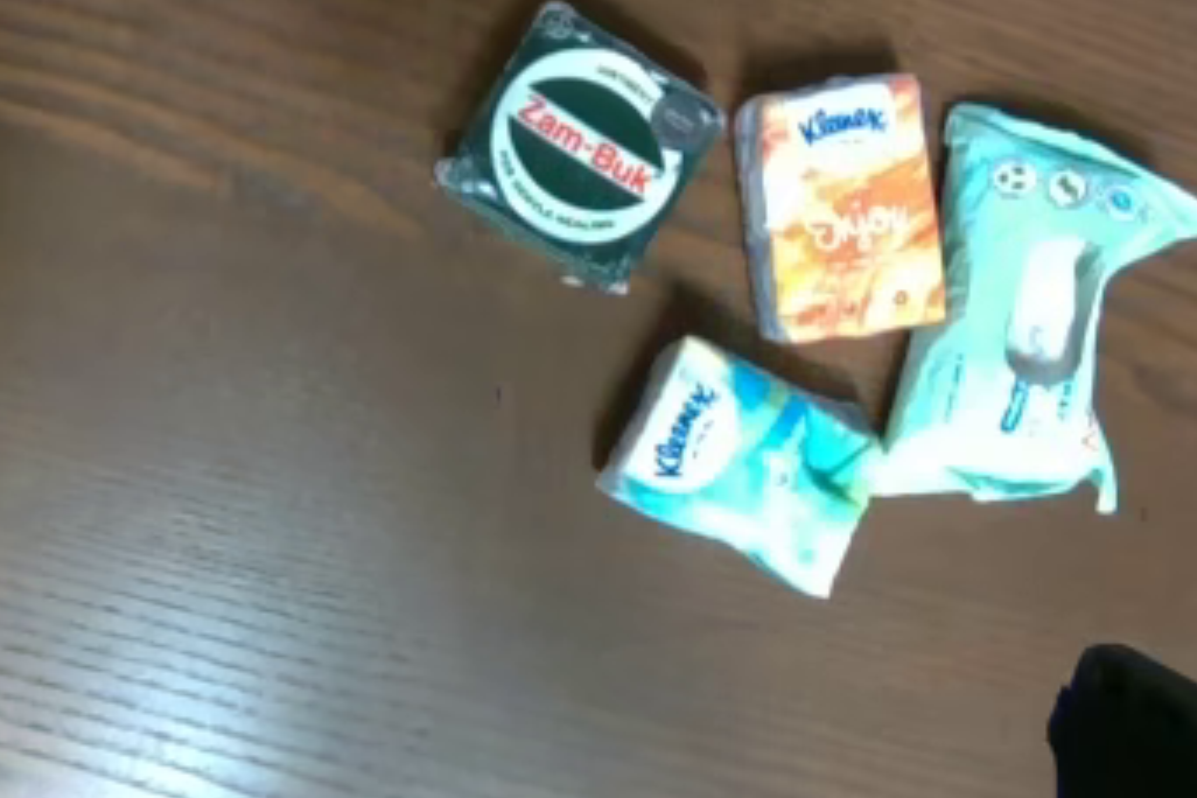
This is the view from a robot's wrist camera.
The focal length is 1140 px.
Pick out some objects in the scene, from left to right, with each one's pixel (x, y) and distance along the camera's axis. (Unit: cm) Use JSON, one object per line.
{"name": "Zam-Buk green tin", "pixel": [582, 148], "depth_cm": 32.4}
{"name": "light teal wipes pack", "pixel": [715, 446], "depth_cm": 32.2}
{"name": "yellow snack bag", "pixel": [841, 215], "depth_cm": 32.9}

